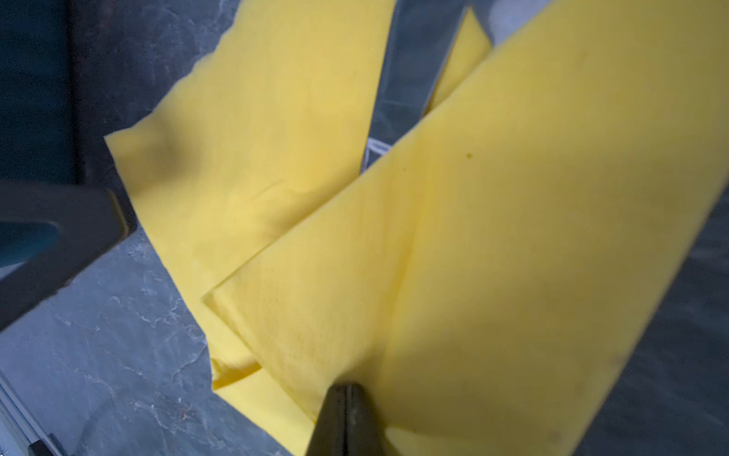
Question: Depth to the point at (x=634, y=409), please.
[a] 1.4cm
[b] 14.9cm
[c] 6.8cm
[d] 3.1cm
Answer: c

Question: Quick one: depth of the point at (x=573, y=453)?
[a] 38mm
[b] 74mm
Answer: b

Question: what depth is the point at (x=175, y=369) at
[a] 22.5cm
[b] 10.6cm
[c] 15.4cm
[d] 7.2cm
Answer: c

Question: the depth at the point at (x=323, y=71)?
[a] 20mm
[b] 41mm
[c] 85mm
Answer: c

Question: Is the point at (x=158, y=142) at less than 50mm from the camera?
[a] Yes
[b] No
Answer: b

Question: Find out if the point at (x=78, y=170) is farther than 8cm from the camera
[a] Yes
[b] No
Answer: a

